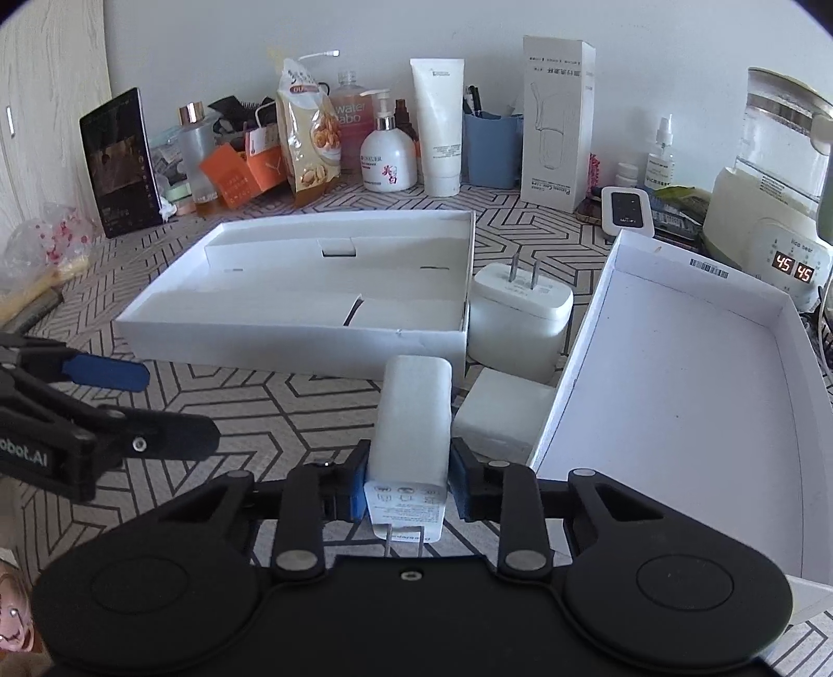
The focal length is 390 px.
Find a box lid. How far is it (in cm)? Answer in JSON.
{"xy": [677, 386], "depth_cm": 20.8}
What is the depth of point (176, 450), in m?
0.125
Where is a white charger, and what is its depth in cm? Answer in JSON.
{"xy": [414, 417], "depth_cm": 12.7}
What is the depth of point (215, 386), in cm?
23.8
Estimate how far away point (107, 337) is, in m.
0.293
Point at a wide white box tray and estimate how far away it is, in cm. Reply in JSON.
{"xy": [292, 339], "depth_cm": 22.1}
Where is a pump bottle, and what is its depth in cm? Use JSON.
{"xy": [388, 157], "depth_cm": 46.2}
